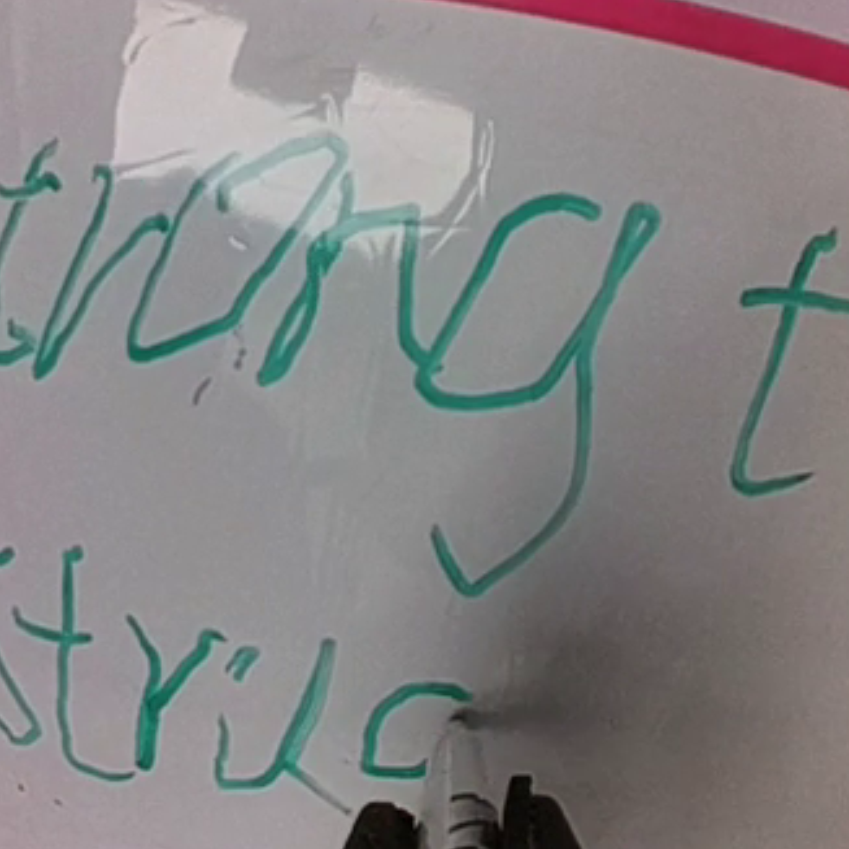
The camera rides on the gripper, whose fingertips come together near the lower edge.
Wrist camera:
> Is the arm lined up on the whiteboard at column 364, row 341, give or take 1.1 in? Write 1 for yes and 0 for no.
0
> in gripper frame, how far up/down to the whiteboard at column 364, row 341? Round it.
4 cm up
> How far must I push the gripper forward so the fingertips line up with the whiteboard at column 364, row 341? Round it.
5 cm
